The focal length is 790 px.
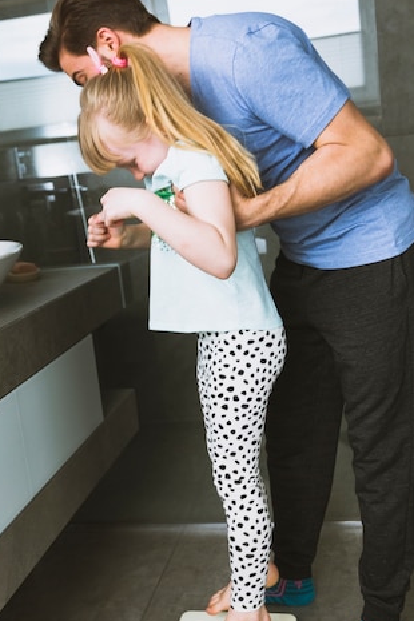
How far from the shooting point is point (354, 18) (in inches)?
82.4

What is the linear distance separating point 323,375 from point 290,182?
500 millimetres

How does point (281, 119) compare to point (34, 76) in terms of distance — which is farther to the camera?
point (34, 76)

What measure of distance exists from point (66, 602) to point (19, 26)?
152cm

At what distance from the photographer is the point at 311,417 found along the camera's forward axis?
1.71 m

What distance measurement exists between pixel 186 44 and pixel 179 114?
0.60 ft

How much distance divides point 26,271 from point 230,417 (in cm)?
84

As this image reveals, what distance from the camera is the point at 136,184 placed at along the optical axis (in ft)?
7.14

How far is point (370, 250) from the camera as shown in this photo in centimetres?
144

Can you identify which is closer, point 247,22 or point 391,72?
point 247,22

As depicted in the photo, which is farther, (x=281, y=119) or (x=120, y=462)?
(x=120, y=462)

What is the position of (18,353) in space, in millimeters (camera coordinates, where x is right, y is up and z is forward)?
(-372, -84, 1566)

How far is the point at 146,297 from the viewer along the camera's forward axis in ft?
7.45

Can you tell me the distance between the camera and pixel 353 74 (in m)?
2.13

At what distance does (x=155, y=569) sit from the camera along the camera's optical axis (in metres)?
2.02

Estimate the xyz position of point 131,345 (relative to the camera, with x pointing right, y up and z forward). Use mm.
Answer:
(-216, -100, 2279)

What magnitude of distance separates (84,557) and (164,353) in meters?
0.60

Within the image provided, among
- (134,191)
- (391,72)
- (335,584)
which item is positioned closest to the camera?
(134,191)

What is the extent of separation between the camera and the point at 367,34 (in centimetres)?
213

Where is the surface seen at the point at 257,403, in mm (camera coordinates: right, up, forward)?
(92, -172, 1457)

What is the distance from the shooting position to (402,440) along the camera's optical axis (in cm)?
149

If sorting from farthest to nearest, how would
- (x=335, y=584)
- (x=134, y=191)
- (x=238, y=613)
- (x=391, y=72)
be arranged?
(x=391, y=72) → (x=335, y=584) → (x=238, y=613) → (x=134, y=191)

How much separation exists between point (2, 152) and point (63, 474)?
959 millimetres
